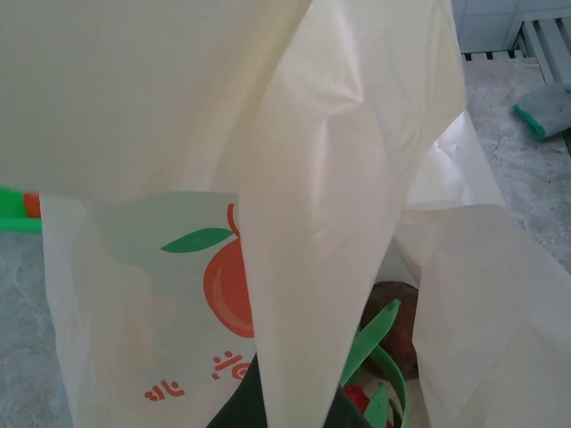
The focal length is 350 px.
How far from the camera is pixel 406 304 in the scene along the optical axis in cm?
20.5

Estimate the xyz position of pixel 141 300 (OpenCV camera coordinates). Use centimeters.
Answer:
(-5.4, 3.2, 13.0)

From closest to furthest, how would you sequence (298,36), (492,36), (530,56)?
(298,36)
(530,56)
(492,36)

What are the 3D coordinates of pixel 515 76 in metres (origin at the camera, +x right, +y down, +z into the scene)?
(0.312, -0.189, 0.468)

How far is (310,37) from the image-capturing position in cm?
10.0

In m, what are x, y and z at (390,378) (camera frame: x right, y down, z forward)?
(0.084, 0.129, 0.276)

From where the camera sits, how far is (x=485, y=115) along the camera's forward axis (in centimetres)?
44.1

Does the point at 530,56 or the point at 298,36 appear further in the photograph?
the point at 530,56

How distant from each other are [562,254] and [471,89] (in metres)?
0.25

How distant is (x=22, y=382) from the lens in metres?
0.37

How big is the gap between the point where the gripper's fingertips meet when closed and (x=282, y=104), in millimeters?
63

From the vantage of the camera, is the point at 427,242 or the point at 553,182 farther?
the point at 553,182

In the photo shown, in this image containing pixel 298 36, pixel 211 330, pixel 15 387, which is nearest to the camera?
pixel 298 36

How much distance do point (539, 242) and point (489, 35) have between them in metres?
0.37

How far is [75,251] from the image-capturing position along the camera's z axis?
0.426 ft

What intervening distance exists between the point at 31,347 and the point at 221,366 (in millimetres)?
381

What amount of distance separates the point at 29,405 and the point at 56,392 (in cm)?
2.8

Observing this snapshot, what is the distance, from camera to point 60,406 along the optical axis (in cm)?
34.6

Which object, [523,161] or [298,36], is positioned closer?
[298,36]

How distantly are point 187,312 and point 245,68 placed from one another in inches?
3.35

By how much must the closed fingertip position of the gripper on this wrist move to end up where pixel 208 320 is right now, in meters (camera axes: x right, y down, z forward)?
(-0.028, 0.004, 0.028)

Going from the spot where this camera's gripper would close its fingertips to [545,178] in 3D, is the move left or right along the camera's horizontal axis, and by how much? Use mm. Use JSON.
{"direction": "right", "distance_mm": 286}

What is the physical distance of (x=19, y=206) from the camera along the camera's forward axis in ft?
1.37

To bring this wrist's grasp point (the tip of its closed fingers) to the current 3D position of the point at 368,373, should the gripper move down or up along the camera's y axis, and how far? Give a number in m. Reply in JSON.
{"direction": "down", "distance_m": 0.099}

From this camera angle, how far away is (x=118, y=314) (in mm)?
131

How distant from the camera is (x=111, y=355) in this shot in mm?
131

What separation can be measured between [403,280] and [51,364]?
376 millimetres
